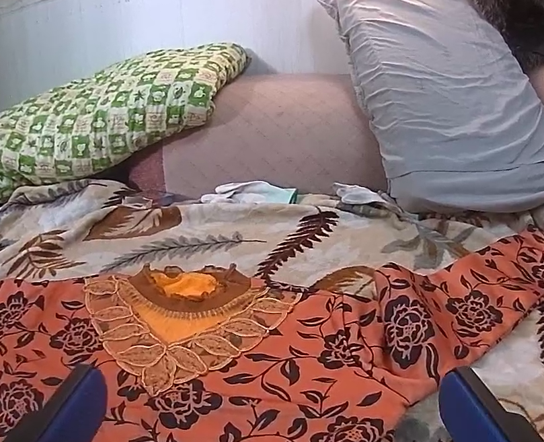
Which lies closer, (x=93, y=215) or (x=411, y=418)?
(x=411, y=418)

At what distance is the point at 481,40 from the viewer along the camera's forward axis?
73.5 centimetres

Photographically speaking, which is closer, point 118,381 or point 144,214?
point 118,381

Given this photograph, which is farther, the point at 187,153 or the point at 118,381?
the point at 187,153

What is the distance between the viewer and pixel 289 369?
40.8 cm

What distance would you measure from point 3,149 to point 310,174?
2.004ft

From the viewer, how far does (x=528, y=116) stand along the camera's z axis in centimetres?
64.7

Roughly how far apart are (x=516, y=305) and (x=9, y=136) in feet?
3.004

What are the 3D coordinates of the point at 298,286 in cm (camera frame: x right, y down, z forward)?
(3.5, 8.7, 54.7)

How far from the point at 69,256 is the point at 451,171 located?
629 millimetres

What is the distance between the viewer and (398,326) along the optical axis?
415 mm

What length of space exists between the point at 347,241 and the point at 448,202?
0.175 meters

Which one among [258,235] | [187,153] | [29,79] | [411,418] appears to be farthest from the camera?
[29,79]

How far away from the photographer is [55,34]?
0.997 meters

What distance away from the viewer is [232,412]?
348 millimetres

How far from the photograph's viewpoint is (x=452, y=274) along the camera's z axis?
1.744ft

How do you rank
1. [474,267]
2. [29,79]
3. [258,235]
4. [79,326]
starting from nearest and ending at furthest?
[79,326] → [474,267] → [258,235] → [29,79]

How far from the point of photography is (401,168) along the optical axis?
2.084 ft

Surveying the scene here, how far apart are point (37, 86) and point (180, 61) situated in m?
0.615

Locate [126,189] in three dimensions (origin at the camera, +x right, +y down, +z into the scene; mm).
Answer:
(-290, -65, 793)

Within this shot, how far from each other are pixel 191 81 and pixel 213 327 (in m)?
0.459

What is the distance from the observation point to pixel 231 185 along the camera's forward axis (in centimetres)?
77.8

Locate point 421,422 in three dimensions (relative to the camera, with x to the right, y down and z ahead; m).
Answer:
(0.142, 0.188, 0.338)
